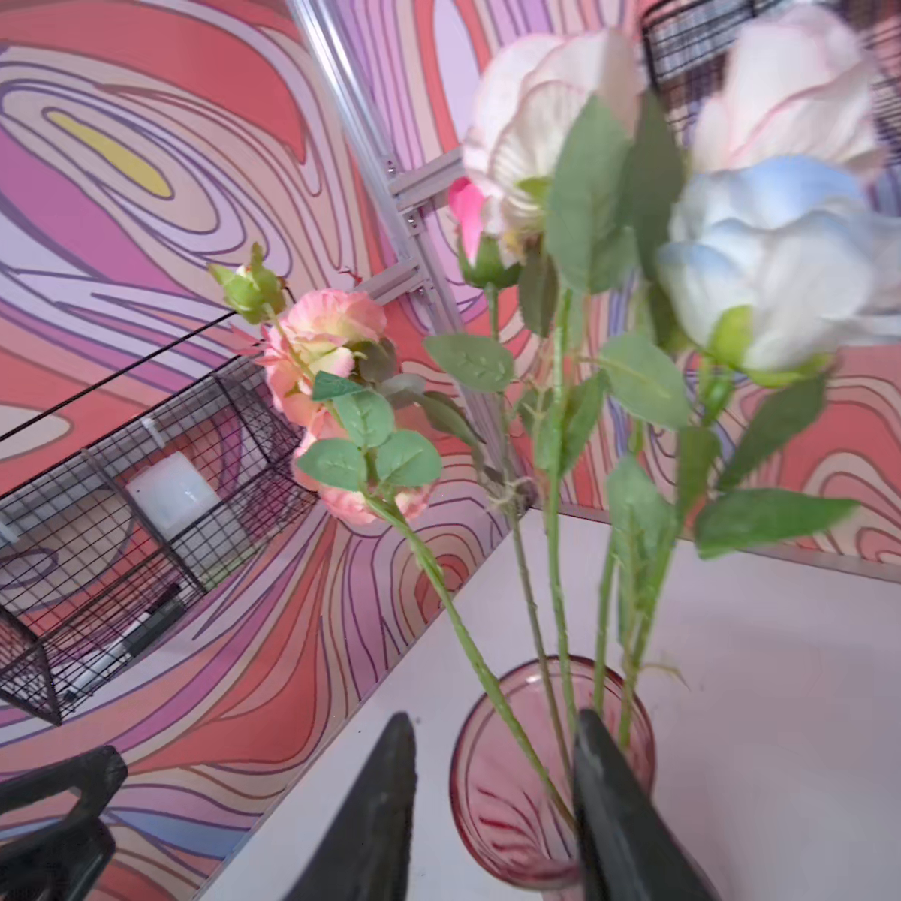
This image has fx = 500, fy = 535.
(1) In a photo editor, should I drag the pink vase located at (530, 868) right or left to bring it horizontally closer to the green stem located at (380, 504)?
Solution: Left
(2) In this photo, which edge of the tall cream-white rose located at (545, 73) faces toward the green stem located at (380, 504): left or right?
Solution: Left
(3) Scanning the photo bottom row first and moving up, which gets encountered later, the pink vase located at (530, 868) or the tall cream-white rose located at (545, 73)?
Solution: The tall cream-white rose
